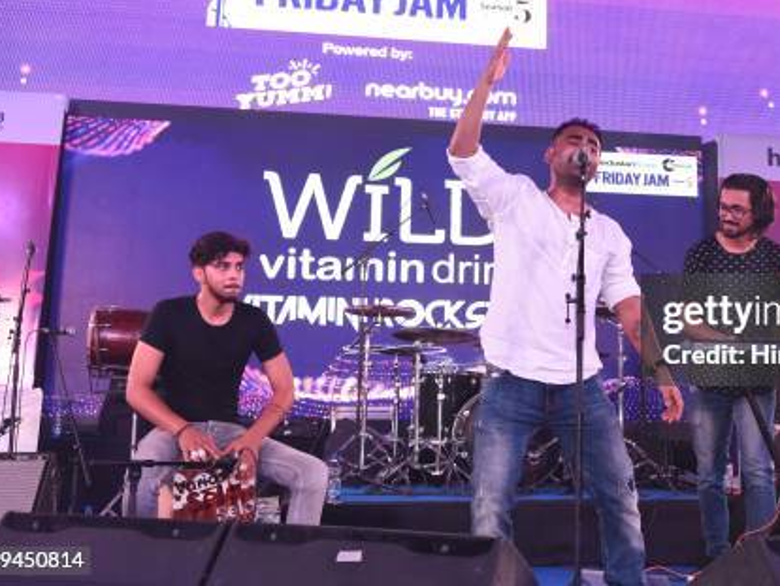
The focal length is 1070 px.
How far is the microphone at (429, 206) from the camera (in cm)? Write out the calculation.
Opposite edges: (422, 191), (433, 225)
Real span parallel to the image plane ≈ 26.7 cm
Apparent span = √((433 − 422)² + (225 − 191)²) = 36 px
Distance = focal length × real span ÷ apparent span = 1070 × 26.7 ÷ 36 = 793.6 cm
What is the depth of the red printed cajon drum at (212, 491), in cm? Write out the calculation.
Opposite edges: (169, 491), (256, 491)
Real span parallel to the image plane ≈ 31.8 cm
Apparent span = 256 − 169 = 87 px
Distance = focal length × real span ÷ apparent span = 1070 × 31.8 ÷ 87 = 391.1 cm
